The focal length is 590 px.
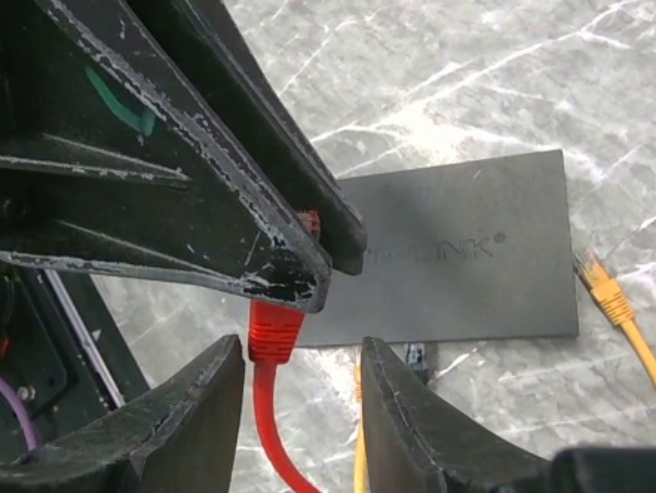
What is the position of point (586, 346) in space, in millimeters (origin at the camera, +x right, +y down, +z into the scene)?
(140, 54, 314)

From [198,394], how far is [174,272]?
0.120ft

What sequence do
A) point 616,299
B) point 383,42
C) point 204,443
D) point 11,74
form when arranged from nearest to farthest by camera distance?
1. point 204,443
2. point 11,74
3. point 616,299
4. point 383,42

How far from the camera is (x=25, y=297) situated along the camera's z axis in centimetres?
44.3

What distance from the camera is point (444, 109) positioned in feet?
1.205

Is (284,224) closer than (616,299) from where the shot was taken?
Yes

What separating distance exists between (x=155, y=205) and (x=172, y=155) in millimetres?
14

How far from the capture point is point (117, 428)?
0.085 meters

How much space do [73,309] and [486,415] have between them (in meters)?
0.309

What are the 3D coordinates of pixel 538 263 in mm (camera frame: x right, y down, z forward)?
(110, 9, 307)

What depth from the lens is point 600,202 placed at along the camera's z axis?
32.6 cm

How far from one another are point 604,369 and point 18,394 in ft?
1.310

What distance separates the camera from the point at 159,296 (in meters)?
0.414

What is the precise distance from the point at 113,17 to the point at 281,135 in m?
0.040

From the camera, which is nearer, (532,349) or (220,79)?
(220,79)

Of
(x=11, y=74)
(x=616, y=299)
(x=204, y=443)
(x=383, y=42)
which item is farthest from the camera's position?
(x=383, y=42)

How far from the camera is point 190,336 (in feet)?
1.308

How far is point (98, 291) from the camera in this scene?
1.421 feet

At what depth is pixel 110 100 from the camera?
115mm

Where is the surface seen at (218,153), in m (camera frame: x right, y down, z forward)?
(-0.021, -0.018, 0.112)

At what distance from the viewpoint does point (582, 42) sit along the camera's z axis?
1.139 ft

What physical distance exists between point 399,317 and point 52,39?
0.246 m

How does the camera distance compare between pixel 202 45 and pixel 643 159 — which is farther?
pixel 643 159
